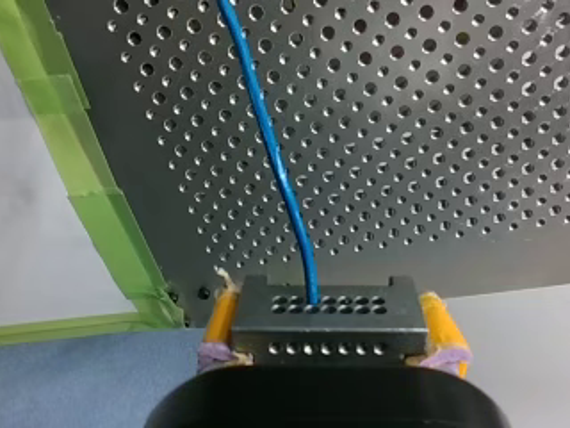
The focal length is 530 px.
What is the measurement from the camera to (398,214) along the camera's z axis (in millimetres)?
406

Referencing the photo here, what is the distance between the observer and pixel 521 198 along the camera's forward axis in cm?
38.8

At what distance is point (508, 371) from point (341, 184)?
1.249 feet

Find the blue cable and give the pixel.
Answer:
[276, 161]

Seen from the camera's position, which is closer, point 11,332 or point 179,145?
point 179,145

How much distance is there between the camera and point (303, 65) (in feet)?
1.14

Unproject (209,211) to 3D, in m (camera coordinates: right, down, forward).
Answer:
(-0.059, -0.002, 0.421)

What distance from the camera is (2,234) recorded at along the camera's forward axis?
45.9cm

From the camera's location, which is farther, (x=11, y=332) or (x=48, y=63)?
(x=11, y=332)

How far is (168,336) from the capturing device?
0.63 m

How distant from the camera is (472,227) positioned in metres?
0.41

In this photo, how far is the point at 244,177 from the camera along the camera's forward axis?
0.40m

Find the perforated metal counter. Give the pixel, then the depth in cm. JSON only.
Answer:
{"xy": [494, 134], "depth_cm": 36.1}

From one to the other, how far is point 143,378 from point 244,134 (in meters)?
0.38

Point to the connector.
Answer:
(326, 311)

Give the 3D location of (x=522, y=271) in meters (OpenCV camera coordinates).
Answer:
(0.195, 0.047, 0.427)

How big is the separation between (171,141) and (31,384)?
1.299 feet

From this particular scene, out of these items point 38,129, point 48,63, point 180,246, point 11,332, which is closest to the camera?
point 48,63

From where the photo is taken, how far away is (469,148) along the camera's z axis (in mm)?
370

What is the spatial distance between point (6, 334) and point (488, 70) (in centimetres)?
49.5
